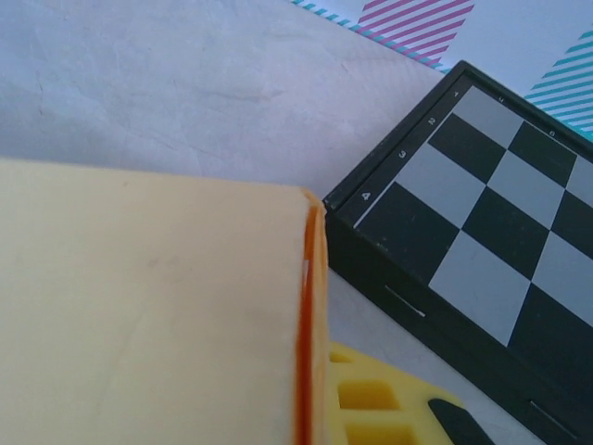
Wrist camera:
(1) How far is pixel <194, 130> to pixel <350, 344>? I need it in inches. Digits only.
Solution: 6.1
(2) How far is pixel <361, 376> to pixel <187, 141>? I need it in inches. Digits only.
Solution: 7.3
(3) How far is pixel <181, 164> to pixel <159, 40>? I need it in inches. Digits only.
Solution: 4.5
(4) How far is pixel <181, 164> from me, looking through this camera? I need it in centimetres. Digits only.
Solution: 20.9
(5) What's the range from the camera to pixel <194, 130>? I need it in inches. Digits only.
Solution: 8.8
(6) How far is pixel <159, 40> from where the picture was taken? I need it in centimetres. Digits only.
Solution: 26.0
